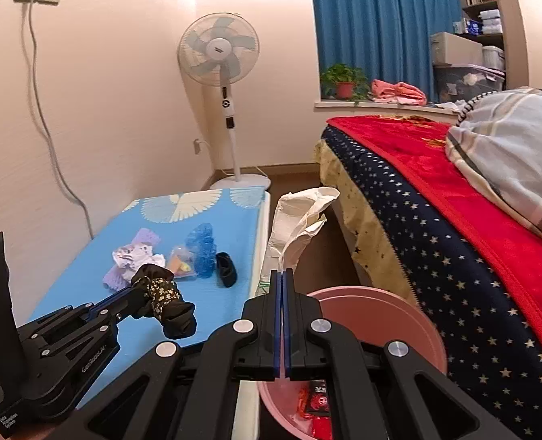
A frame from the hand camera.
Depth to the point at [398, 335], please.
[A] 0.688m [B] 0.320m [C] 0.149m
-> [B] 0.320m
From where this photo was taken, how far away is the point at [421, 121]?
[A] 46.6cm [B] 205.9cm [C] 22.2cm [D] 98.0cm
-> [D] 98.0cm
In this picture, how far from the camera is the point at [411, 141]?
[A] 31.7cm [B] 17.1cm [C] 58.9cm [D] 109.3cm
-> [C] 58.9cm
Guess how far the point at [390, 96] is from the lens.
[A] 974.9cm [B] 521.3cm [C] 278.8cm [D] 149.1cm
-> [D] 149.1cm
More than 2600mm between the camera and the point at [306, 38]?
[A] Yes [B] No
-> [B] No
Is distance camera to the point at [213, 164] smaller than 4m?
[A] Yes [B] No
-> [A] Yes
